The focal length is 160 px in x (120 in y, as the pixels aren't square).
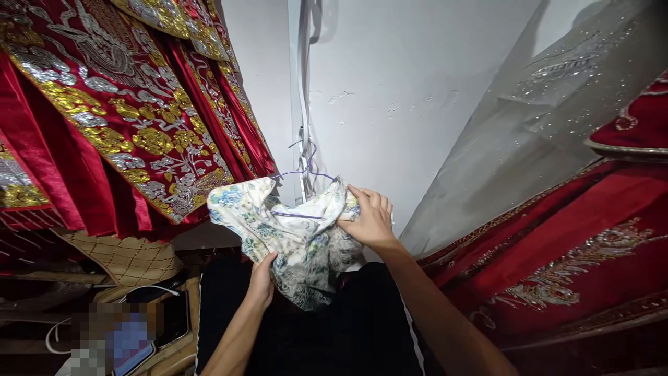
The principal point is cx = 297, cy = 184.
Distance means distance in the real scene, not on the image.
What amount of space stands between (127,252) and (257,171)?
16.86 inches

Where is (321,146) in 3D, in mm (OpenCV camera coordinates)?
(67, -139, 447)

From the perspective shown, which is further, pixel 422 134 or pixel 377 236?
pixel 422 134

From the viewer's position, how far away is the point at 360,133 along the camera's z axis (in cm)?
43.4

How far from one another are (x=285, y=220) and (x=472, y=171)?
0.578 meters

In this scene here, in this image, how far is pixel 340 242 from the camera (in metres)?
0.387

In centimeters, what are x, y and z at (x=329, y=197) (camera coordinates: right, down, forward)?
(6.9, 3.8, 34.8)

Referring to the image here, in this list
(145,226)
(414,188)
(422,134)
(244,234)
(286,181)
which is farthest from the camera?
(286,181)

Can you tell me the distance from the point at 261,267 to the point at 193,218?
0.629ft

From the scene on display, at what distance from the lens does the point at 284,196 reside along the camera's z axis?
0.860 m

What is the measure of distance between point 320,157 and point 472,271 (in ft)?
1.667

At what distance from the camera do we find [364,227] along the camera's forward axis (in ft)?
0.971

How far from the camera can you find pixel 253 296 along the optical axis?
304 millimetres

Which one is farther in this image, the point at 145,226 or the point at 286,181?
the point at 286,181

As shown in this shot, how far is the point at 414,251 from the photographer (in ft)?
2.521

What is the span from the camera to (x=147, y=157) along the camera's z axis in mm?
231

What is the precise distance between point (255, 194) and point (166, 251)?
1.157 feet

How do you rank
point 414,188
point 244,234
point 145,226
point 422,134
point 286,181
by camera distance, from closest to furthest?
point 145,226 < point 244,234 < point 422,134 < point 414,188 < point 286,181

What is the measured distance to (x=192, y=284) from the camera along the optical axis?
59.0cm

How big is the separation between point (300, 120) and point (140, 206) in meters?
0.399

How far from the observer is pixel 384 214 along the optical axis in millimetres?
309

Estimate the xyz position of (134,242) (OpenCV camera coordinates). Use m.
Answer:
(-0.374, 0.176, 0.376)

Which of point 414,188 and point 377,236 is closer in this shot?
point 377,236
